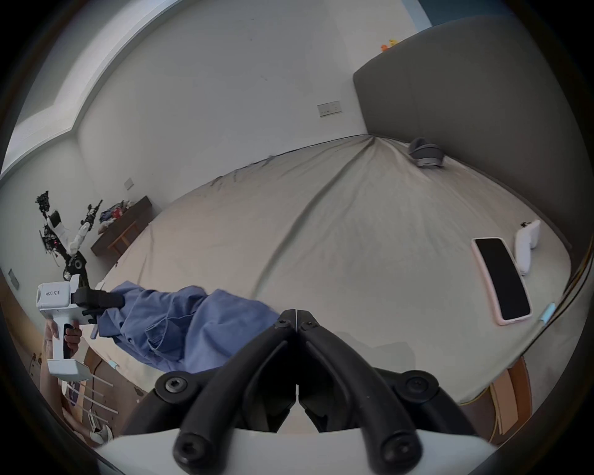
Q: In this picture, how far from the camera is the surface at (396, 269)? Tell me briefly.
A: 224 mm, roughly.
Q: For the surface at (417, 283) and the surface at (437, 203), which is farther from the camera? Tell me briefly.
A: The surface at (437, 203) is more distant.
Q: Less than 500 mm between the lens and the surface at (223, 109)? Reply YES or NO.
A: NO
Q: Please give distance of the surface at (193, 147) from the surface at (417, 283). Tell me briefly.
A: ~1687 mm
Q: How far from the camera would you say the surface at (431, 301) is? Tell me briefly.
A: That's 168 mm.
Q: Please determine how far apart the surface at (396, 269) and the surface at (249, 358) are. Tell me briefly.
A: About 232 mm.
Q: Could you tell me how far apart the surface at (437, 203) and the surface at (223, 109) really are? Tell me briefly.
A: It's about 1490 mm.
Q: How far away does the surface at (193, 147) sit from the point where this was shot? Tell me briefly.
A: 1213 mm from the camera.
